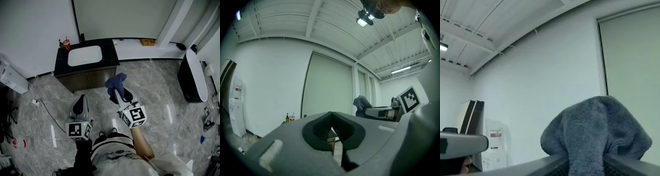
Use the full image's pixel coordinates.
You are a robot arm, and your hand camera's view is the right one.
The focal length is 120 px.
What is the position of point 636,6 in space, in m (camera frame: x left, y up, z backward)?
(-0.926, 0.985, -1.062)

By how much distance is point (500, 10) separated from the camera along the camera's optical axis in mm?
1766

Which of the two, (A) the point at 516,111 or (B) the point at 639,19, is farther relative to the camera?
(A) the point at 516,111

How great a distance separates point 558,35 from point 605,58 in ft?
2.31

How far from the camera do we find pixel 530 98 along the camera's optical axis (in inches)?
66.43

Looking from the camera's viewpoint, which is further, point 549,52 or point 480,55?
point 480,55

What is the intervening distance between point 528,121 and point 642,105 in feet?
4.43

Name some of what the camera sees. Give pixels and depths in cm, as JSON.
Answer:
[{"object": "cloth", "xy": [591, 159], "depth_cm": 8.6}]

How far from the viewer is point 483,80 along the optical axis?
3048mm

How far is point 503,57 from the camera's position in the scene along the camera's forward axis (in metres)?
2.52

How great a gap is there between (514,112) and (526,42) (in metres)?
1.14

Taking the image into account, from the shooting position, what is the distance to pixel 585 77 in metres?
1.20

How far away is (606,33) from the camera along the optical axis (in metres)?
1.31

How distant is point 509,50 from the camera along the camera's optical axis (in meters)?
2.42

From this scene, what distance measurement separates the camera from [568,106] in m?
1.26

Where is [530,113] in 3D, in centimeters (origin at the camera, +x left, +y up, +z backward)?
(26.1, -32.1, -163.2)

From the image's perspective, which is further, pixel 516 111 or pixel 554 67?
pixel 516 111

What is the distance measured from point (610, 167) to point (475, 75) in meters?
4.26
